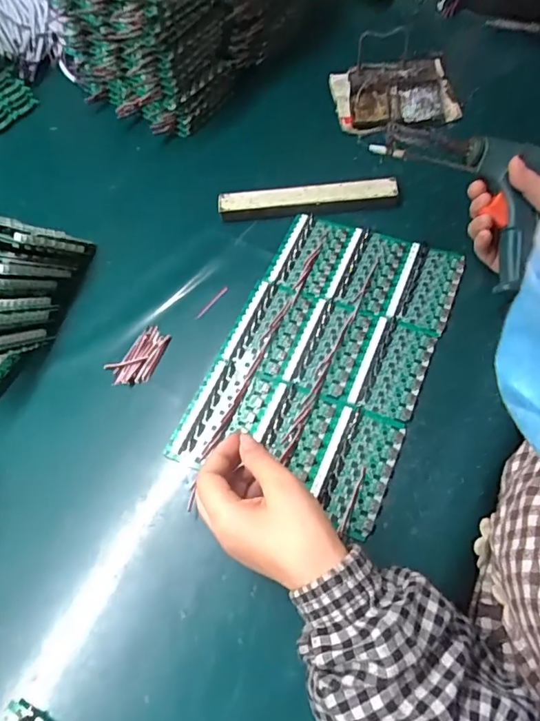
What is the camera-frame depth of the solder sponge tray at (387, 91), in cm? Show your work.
Edges: (333, 102), (451, 87)
Real size across the line of sight: about 15.3 cm
Size in the image = sqrt((451 - 333)^2 + (102 - 87)^2) = 119 px
Focal length: about 500 px
Distance = focal length * real size / size in the image = 500 * 15.3 / 119 = 64.3 cm
